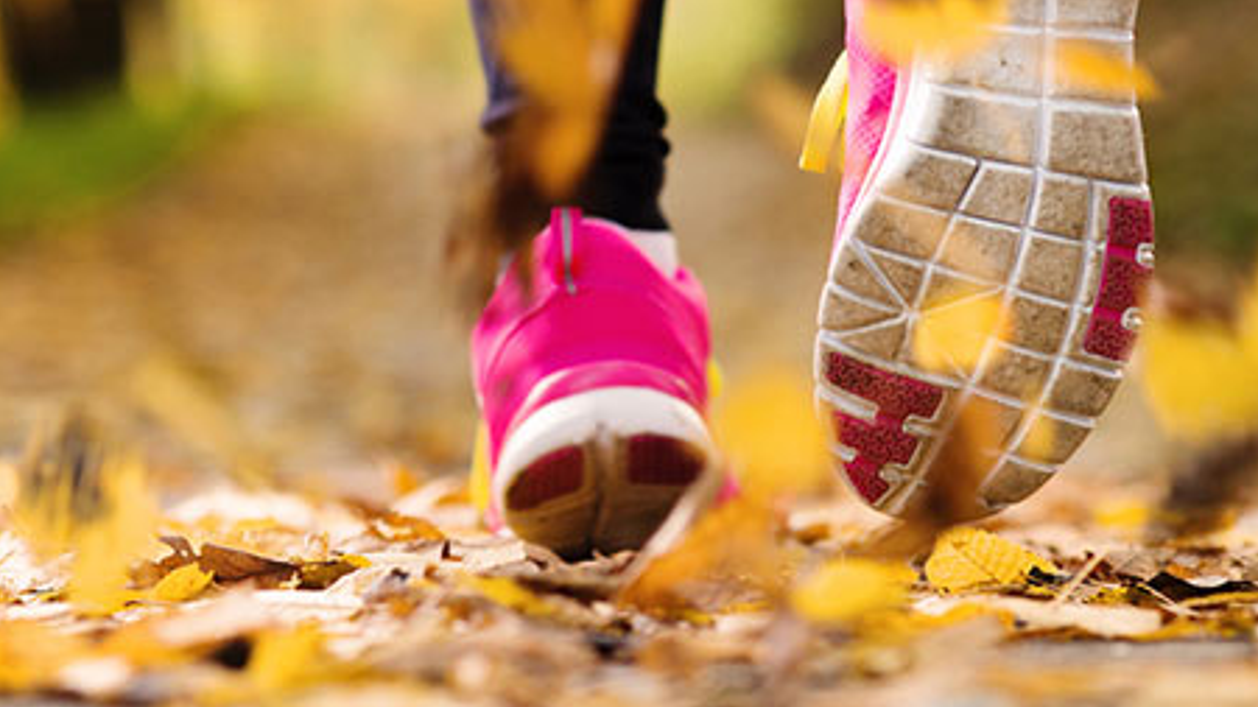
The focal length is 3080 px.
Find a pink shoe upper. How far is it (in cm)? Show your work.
Location: (585, 325)
Edges: (471, 353), (705, 297)
Apparent size = sqrt((705 - 471)^2 + (353 - 297)^2) = 241 px
Actual size: about 7.4 cm
Depth = focal length * actual size / apparent size = 3080 * 7.4 / 241 = 94.6 cm
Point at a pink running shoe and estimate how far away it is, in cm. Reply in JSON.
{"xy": [1002, 115], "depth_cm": 87.2}
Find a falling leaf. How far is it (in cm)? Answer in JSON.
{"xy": [552, 29], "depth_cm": 91.2}
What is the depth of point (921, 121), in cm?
87.3
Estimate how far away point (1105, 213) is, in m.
0.883
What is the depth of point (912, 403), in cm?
88.9
